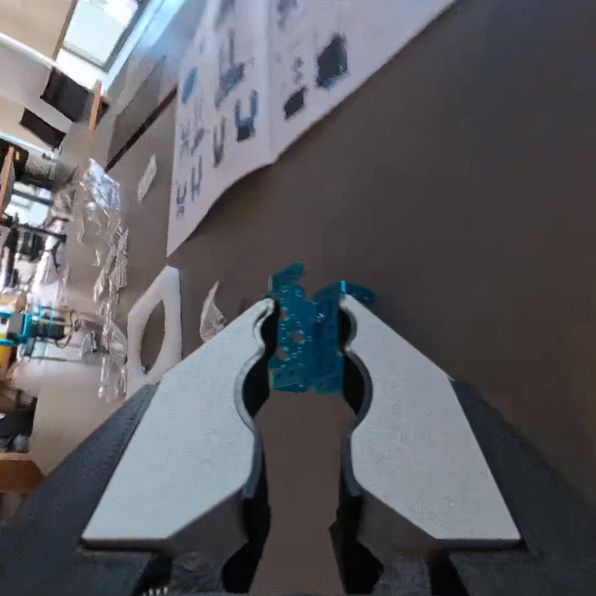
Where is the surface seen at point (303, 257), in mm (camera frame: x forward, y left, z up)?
(292, -4, 24)

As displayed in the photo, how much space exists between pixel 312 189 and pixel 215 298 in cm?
13.9

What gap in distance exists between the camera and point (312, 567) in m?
0.219

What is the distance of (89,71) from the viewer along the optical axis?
5.139 m

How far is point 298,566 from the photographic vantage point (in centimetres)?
22.7

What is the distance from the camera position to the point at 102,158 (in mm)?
897

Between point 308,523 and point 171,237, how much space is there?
0.367 meters

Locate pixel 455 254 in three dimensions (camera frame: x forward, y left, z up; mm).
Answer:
(200, -76, 19)

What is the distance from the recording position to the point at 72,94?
3324 millimetres

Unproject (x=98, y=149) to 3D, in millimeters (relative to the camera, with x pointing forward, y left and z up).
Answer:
(946, 425, 306)

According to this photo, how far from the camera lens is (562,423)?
0.146 m

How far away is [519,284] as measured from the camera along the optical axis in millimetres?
173

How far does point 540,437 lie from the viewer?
0.493 feet

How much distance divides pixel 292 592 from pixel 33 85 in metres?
6.226

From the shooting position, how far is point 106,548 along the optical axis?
0.060 m
